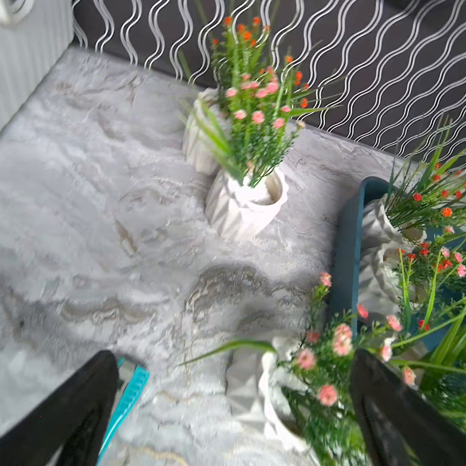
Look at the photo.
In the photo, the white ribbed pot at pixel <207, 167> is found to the left of the gripper.
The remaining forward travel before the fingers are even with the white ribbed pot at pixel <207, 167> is 32 centimeters.
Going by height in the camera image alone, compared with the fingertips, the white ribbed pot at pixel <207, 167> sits higher.
